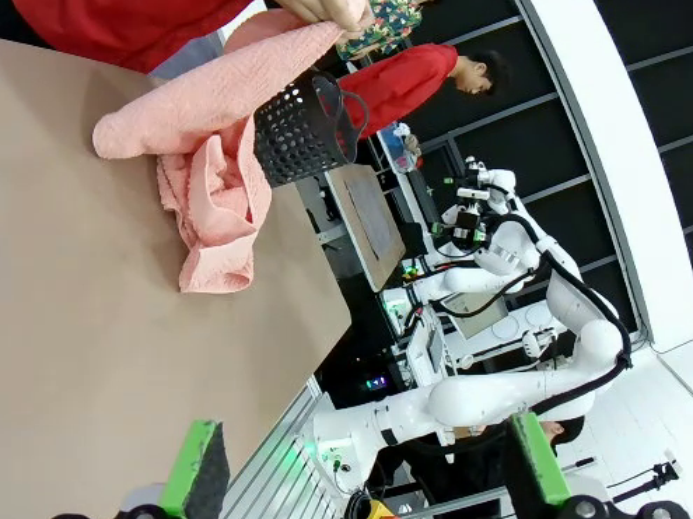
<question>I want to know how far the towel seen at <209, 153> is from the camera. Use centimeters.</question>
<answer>62.8 centimeters or so.</answer>
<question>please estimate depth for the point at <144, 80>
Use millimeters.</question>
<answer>Depth: 747 millimeters.</answer>
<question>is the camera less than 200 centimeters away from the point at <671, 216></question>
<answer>no</answer>
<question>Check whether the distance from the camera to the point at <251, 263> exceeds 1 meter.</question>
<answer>no</answer>
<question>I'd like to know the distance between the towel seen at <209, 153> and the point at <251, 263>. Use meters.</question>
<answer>Best guess: 0.191 meters.</answer>
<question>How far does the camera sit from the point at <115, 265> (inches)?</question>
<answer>That's 21.4 inches.</answer>
